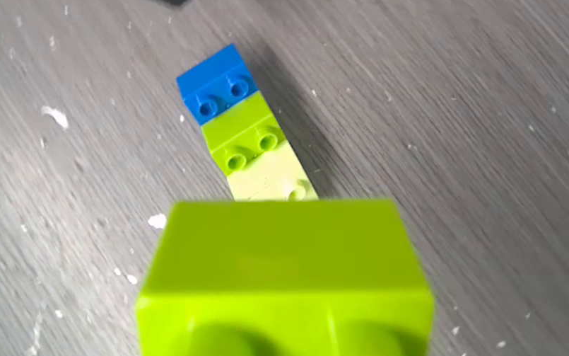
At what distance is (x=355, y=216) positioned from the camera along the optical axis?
7.2cm

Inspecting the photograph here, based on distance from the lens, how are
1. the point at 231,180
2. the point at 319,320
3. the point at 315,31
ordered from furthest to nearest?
the point at 315,31
the point at 231,180
the point at 319,320

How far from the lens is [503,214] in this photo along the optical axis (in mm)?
228

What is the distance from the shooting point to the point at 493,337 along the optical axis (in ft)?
0.747

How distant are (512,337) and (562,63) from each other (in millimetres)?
125

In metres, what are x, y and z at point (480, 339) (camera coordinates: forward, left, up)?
(0.228, -0.091, -0.068)

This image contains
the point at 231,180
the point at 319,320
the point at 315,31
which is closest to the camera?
the point at 319,320

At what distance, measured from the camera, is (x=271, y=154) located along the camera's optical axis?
0.675 feet

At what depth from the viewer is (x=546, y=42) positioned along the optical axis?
22.8 centimetres

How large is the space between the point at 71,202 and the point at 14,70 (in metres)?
0.073

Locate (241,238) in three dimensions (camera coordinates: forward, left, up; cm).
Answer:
(6.8, 0.6, -0.7)

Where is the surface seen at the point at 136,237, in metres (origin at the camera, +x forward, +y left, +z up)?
(0.243, 0.073, -0.026)

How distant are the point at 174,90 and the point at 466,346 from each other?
0.182 metres

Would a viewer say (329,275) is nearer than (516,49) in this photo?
Yes

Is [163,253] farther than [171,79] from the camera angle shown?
No

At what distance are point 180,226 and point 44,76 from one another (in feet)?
0.714

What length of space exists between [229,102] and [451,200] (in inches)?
4.51

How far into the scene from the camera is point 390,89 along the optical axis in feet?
0.766

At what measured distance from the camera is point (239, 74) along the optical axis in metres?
0.209

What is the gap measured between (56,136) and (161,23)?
76 millimetres

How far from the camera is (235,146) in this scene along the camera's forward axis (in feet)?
0.674

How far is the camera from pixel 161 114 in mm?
243

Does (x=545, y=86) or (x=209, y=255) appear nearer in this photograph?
(x=209, y=255)
